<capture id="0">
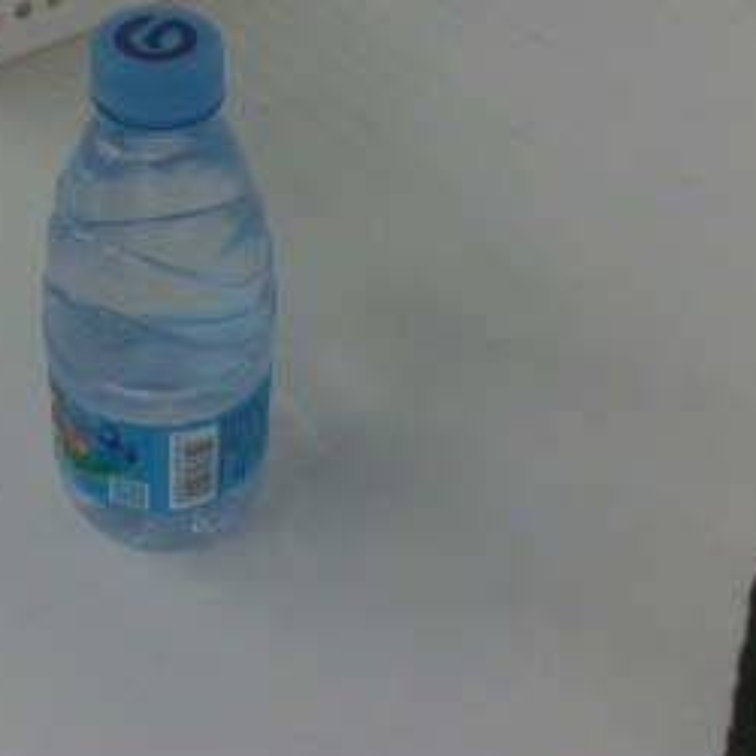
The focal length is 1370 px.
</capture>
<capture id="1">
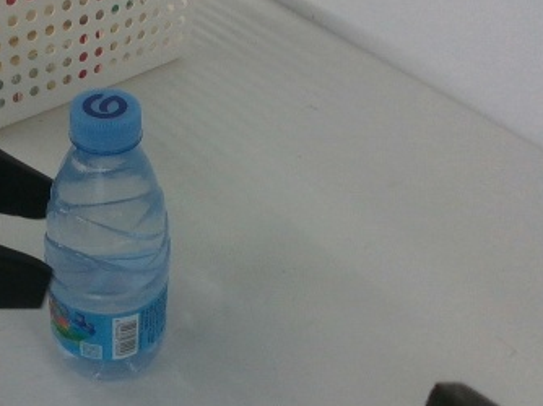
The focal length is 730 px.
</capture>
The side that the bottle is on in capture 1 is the left.
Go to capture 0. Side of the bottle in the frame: left.
